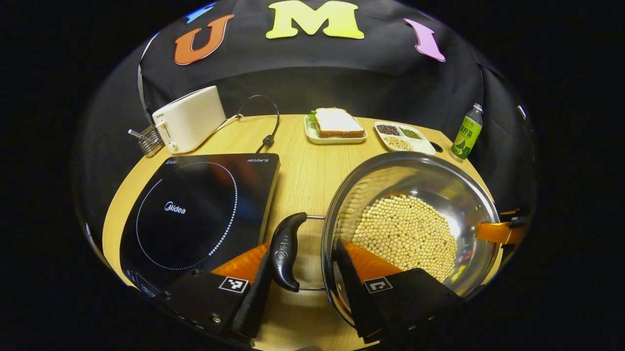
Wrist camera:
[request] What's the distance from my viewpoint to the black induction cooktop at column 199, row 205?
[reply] 169 mm
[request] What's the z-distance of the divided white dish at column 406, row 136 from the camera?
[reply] 347 mm
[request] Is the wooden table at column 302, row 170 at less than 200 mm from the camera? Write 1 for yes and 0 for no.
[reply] 0
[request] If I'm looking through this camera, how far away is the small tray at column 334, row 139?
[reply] 342 mm
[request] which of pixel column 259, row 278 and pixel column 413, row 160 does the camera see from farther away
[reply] pixel column 413, row 160
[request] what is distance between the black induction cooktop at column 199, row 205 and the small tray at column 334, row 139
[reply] 303 mm
